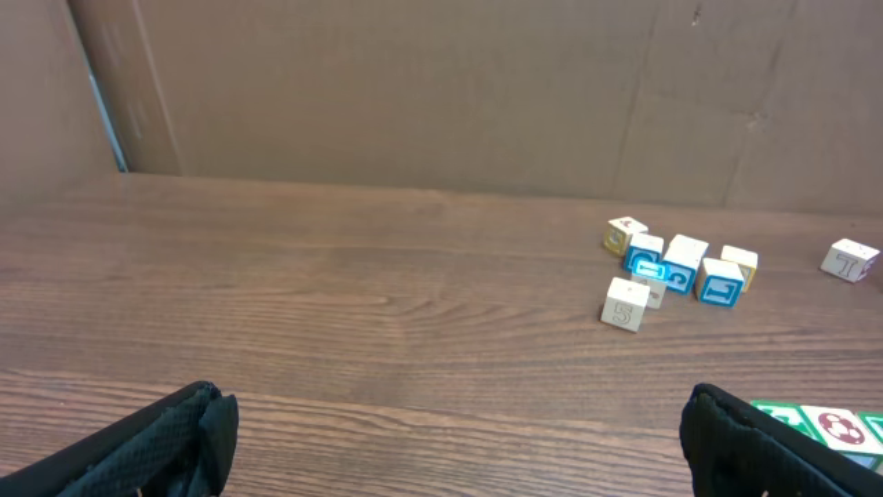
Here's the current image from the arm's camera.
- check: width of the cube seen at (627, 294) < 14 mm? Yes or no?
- no
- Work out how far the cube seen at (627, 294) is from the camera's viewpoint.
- Maybe 358 mm.
